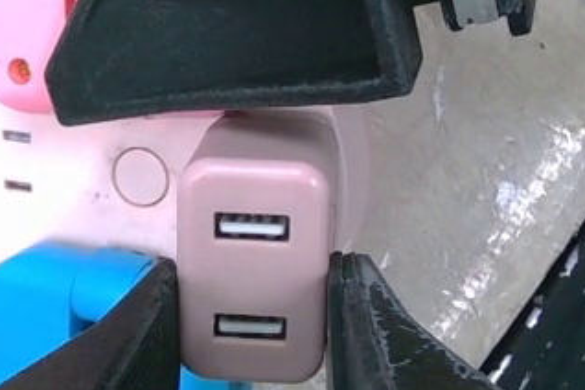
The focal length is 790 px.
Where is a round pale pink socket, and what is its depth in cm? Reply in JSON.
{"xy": [138, 166], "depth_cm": 17.8}
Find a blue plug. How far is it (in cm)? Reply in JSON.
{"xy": [52, 291], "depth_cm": 17.4}
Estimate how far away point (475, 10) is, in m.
0.124
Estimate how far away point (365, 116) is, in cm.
24.4
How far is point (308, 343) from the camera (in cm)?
13.4
